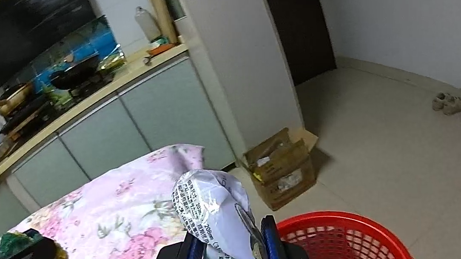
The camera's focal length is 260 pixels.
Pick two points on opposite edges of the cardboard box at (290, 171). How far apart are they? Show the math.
Actual size ≈ 29.4 cm
Opposite edges: (270, 138), (303, 191)
Size in pixels = √((303 - 270)² + (191 - 138)²) = 62 px
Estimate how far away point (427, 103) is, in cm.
132.8
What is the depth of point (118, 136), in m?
1.181
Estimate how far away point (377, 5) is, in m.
1.421
